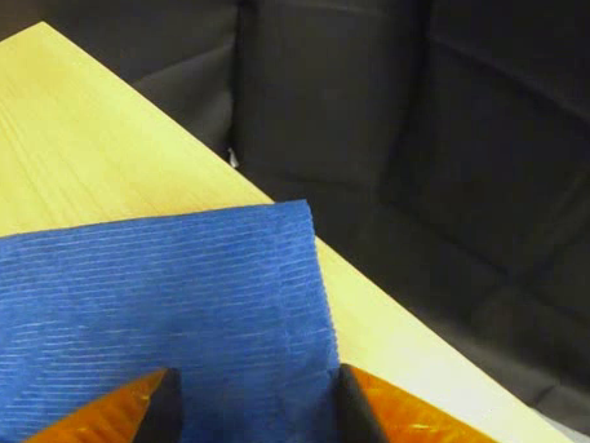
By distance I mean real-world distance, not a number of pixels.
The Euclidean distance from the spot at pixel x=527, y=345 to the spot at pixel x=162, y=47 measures 83.0 centimeters.
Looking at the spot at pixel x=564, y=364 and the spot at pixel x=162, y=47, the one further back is the spot at pixel x=564, y=364.
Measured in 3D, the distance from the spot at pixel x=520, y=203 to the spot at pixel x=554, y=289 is 18.4 centimeters.
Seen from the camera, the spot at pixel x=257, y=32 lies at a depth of 55.2 centimeters.
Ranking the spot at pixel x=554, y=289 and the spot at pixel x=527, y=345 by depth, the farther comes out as the spot at pixel x=527, y=345.
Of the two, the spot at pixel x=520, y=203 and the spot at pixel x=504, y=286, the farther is the spot at pixel x=504, y=286.
